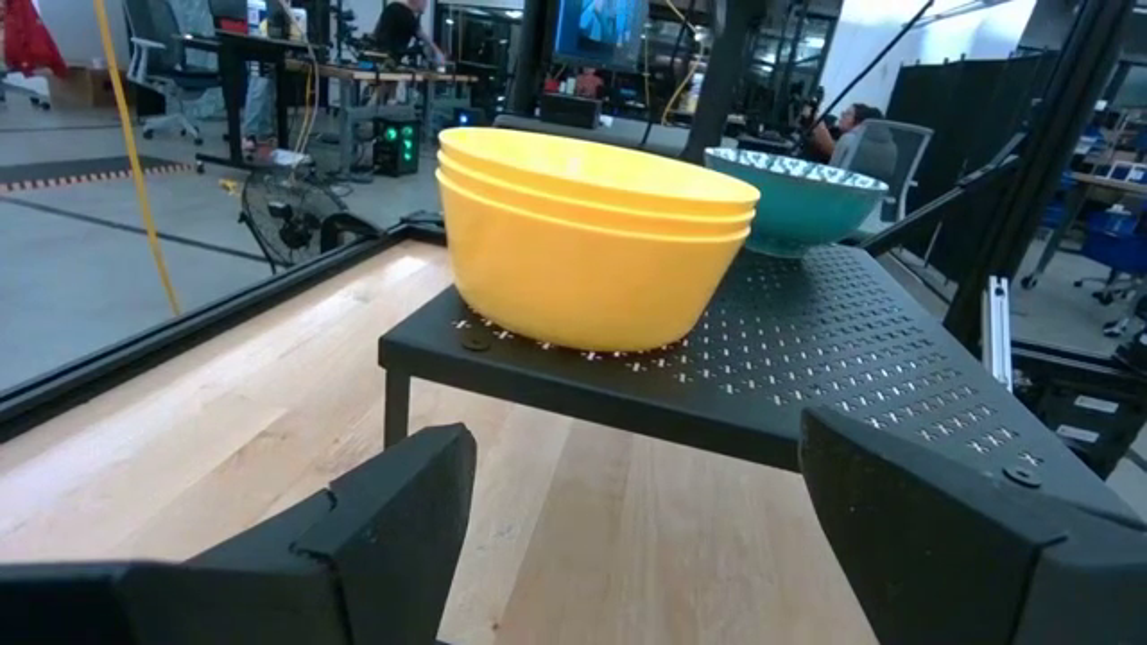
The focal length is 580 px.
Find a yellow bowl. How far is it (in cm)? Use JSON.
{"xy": [592, 287], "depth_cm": 19.1}
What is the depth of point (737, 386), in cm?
20.2
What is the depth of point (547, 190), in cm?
17.3
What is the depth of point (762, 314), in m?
0.28
